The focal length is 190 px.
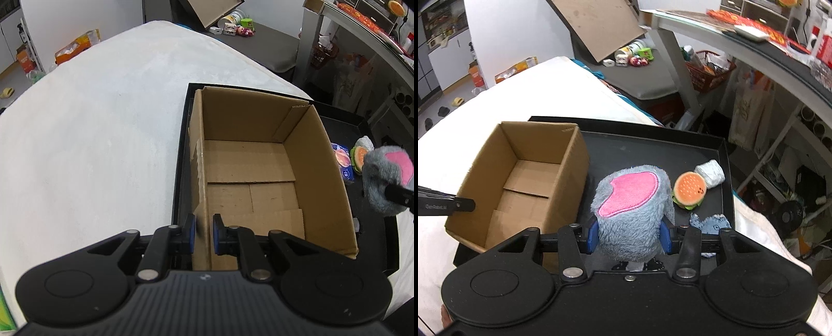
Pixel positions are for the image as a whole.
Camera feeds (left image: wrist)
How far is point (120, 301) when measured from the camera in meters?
0.043

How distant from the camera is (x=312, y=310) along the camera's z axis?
0.125 ft

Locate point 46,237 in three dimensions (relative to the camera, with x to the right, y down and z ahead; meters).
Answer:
(-0.232, 0.094, 0.198)

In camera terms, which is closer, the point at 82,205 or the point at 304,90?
the point at 82,205

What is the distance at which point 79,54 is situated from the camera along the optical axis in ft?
1.337

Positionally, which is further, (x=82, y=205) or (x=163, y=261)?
(x=82, y=205)

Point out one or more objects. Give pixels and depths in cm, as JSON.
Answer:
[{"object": "white bed cover", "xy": [103, 129], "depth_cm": 28.7}, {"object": "blue packet", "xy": [342, 161], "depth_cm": 27.4}]

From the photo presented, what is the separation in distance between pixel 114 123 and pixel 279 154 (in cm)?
27.3

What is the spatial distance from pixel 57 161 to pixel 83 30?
1325mm

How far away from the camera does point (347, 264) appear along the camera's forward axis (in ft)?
0.177

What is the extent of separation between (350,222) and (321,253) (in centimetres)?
12.8

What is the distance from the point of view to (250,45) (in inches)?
20.93

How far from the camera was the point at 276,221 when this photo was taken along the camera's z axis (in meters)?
0.233

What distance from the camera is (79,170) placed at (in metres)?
0.250

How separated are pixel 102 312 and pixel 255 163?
257 millimetres

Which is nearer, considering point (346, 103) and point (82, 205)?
point (82, 205)

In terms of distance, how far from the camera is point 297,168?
0.835ft

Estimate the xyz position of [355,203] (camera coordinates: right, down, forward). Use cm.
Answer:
(27.0, 5.5, 26.5)
